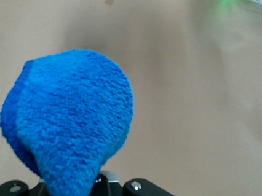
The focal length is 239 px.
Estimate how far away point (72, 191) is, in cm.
9.1
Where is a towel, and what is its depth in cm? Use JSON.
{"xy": [68, 118], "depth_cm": 10.1}
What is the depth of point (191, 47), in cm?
77.8
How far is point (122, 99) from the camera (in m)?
0.114
